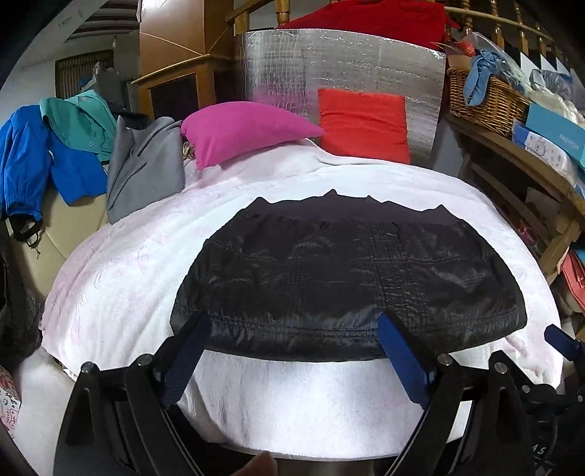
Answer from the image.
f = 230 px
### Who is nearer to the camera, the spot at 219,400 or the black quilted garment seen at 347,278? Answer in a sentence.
The spot at 219,400 sits closer.

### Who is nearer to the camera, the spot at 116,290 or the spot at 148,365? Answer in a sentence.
The spot at 148,365 sits closer.

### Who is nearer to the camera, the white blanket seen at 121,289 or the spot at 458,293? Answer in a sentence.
The spot at 458,293 sits closer.

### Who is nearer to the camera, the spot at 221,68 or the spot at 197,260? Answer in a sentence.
The spot at 197,260 sits closer.

